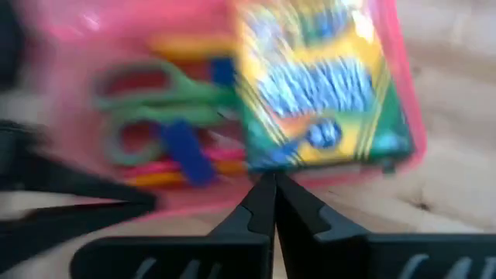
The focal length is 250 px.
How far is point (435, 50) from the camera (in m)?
0.154
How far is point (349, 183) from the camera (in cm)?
16.4
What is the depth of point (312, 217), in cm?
6.6
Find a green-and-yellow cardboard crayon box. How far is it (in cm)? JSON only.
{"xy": [324, 118], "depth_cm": 11.4}
